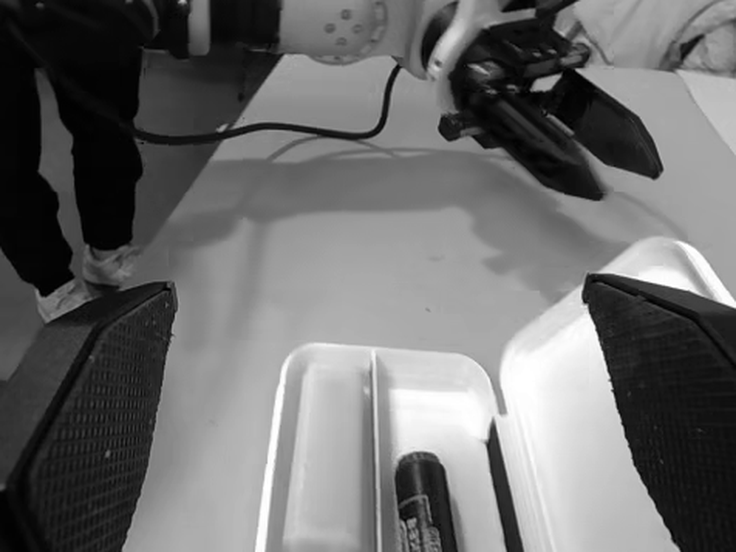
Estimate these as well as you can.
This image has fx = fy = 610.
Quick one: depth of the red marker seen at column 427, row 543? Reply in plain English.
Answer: Somewhere near 21.3 centimeters.
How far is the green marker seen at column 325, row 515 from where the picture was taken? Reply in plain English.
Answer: The camera is 21.4 centimeters from the green marker seen at column 325, row 515.
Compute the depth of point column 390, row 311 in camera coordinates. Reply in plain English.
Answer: The camera is 32.6 centimeters from point column 390, row 311.
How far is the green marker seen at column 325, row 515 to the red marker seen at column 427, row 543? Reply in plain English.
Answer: ~3.7 centimeters
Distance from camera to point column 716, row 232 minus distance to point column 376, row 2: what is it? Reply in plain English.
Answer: Point column 716, row 232 is farther by 7.0 centimeters.
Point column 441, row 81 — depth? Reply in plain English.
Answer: Approximately 33.7 centimeters.
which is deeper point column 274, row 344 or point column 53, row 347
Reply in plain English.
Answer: Farther: point column 274, row 344
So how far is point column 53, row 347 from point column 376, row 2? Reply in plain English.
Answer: I get 31.9 centimeters.
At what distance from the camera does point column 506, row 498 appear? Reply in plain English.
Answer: Close to 24.1 centimeters.
